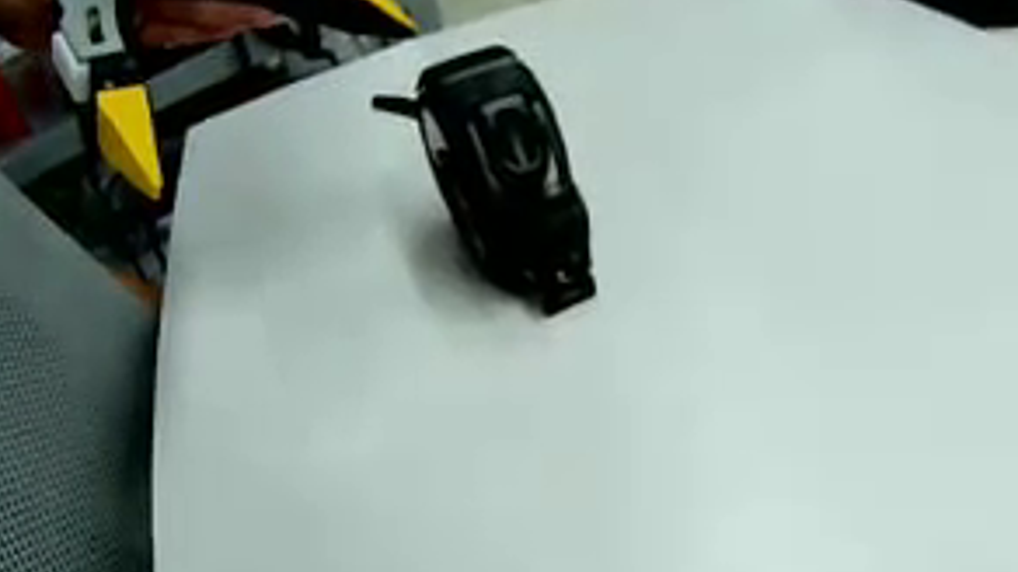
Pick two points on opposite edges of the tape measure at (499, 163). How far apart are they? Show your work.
True size ≈ 11.6 cm
Endpoints: (436, 63), (585, 299)
Size in pixels = √((585 - 436)² + (299 - 63)²) = 279 px
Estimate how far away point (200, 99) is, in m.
0.997
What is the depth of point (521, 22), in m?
0.592
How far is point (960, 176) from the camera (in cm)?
31.8
